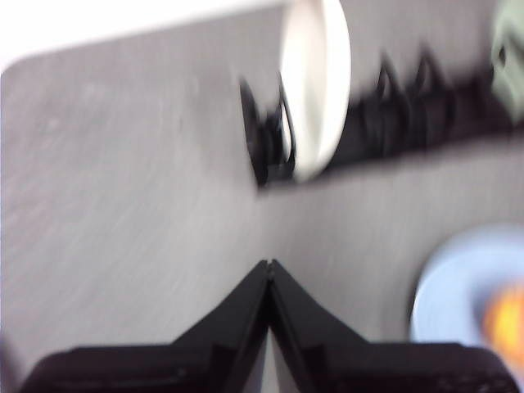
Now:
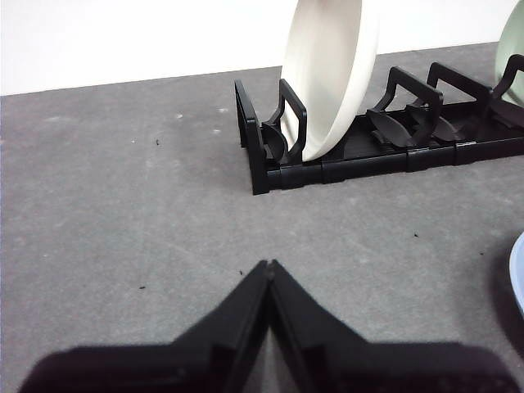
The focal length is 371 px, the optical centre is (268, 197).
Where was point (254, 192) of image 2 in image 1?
[258, 189]
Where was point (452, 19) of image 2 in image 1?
out of view
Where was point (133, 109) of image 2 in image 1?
[156, 77]
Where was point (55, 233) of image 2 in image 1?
[115, 225]
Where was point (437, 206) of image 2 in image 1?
[396, 211]
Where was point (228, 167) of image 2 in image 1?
[238, 159]
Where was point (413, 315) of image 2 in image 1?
[353, 308]
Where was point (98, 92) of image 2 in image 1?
[123, 49]
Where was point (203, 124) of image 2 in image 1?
[218, 101]
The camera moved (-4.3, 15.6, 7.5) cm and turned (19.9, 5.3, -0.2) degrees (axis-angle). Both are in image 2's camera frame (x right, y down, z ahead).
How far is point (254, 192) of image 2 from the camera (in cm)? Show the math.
In image 1: (258, 189)
Lens distortion: small
With the camera's turn undone = (258, 189) rotated by (-19.9, -5.3, 0.2) degrees = (221, 323)
Disparity in y = 323 - 192 = 131 px
Pixels from centre = 323 - 197 = 126 px
Depth = (focal length × move down - pixels from centre × move ahead) / disparity = (371 × 15.6 - 126 × 7.5) / 131 = (5787.6 - 945) / 131 = 4842.6 / 131 = 37.0 cm
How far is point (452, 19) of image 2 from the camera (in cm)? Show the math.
In image 1: out of view, so can't triangulate
Depth ≈ 75.0 cm
